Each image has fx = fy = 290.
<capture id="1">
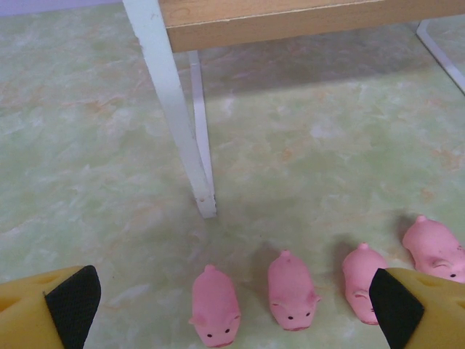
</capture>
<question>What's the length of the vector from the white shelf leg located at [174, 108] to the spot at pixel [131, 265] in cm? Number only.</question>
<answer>14.3</answer>
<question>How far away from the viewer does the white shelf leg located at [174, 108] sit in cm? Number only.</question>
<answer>13.6</answer>
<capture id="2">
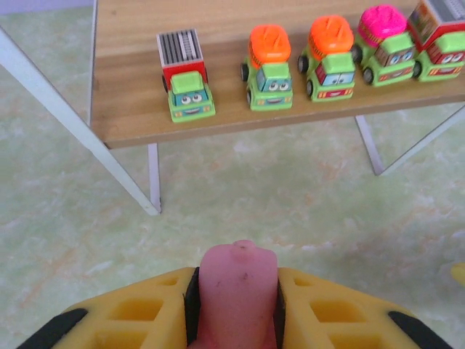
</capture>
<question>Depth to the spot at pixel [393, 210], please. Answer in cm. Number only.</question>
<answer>34.2</answer>
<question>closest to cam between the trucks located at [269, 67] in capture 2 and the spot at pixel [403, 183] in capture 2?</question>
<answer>trucks located at [269, 67] in capture 2</answer>
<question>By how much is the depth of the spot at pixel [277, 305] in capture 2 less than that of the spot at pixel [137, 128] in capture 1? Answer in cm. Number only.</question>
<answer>21.7</answer>
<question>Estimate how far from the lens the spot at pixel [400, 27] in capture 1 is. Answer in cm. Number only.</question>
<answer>36.4</answer>
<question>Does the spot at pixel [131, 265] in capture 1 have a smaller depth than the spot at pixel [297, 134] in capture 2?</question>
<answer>yes</answer>
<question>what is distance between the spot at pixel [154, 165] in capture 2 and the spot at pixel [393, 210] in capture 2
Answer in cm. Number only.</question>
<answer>29.7</answer>
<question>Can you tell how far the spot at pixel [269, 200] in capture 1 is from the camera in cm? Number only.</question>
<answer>24.5</answer>
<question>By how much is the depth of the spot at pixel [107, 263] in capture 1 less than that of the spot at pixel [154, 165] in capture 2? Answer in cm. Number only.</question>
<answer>13.7</answer>
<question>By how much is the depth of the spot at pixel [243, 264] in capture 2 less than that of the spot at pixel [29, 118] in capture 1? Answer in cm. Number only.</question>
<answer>23.5</answer>
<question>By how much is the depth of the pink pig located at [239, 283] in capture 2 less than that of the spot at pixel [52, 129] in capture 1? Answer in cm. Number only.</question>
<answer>22.8</answer>
